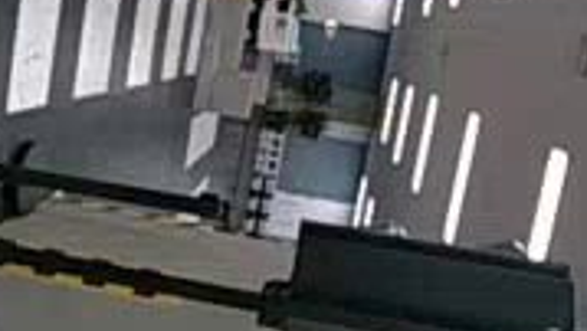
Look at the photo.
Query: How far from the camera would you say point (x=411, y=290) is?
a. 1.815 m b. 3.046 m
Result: a
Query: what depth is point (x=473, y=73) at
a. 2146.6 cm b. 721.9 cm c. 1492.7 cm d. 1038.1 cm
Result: b
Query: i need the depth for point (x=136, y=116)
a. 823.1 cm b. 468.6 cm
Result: b
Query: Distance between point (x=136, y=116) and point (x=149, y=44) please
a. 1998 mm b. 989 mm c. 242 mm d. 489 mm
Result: d
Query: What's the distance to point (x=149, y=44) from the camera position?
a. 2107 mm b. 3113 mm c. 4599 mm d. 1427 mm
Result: c
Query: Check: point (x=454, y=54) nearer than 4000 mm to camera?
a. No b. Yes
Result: a
